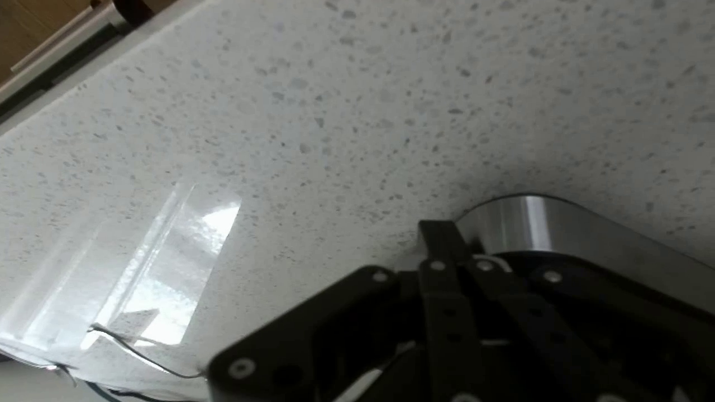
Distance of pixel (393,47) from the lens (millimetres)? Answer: 135 mm
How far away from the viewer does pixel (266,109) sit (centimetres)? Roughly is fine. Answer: 17 cm
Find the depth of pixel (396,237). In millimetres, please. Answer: 224 mm
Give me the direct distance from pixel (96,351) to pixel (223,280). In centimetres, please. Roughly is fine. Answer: 38 cm
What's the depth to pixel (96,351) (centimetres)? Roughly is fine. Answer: 55 cm
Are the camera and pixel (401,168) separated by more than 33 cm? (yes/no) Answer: no
